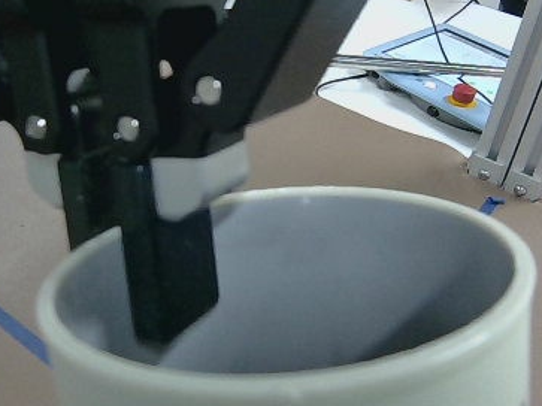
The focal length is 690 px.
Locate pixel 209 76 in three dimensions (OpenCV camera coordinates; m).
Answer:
(-0.009, -0.019, 0.102)

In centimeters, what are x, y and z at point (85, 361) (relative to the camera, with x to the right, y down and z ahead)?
(-2.7, 2.3, 10.0)

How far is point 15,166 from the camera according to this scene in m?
0.566

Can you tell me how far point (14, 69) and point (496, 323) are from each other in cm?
9.4

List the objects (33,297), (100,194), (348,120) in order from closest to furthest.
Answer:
(100,194)
(33,297)
(348,120)

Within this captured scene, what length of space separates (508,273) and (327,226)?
0.043 meters

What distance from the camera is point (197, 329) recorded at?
151 millimetres

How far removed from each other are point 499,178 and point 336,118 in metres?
0.165

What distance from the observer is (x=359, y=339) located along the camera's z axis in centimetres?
15.7

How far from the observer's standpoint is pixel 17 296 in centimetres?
45.9

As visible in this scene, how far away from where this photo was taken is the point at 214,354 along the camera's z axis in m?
0.156

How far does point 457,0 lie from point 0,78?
1.255 m

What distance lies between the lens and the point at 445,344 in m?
0.098

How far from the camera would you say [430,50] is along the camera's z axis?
3.363 ft

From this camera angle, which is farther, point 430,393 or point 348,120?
point 348,120

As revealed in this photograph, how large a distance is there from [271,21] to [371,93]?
874 mm

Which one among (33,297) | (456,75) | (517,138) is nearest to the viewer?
(33,297)

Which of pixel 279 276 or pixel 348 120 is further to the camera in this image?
pixel 348 120

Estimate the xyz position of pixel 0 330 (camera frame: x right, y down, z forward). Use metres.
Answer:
(-0.170, 0.080, 0.435)

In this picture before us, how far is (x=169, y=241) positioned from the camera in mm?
124

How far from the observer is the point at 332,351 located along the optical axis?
0.160 m

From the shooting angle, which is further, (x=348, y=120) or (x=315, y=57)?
(x=348, y=120)

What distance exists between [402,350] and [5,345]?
33.9 centimetres
